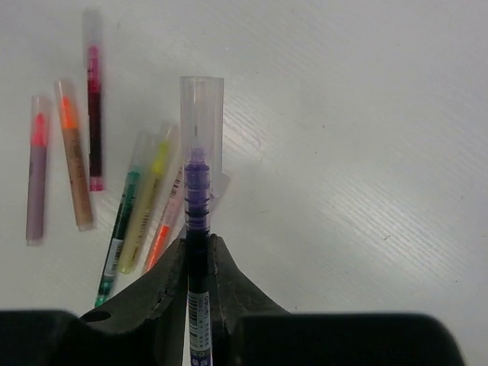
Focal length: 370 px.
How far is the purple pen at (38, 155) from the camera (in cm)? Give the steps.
Real size ~ 11.8 cm
Edge pixels: (34, 245), (41, 96)
Size in pixels = sqrt((41 - 34)**2 + (245 - 96)**2) = 149 px
Distance = focal length * real size / size in pixels = 370 * 11.8 / 149 = 29.3 cm
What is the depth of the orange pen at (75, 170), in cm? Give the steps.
Real size ~ 11.8 cm
Edge pixels: (63, 80), (84, 229)
Size in pixels = sqrt((84 - 63)**2 + (229 - 80)**2) = 150 px
Distance = focal length * real size / size in pixels = 370 * 11.8 / 150 = 29.1 cm
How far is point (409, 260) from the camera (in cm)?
25.1
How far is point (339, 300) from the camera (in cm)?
25.9
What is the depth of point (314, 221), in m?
0.26
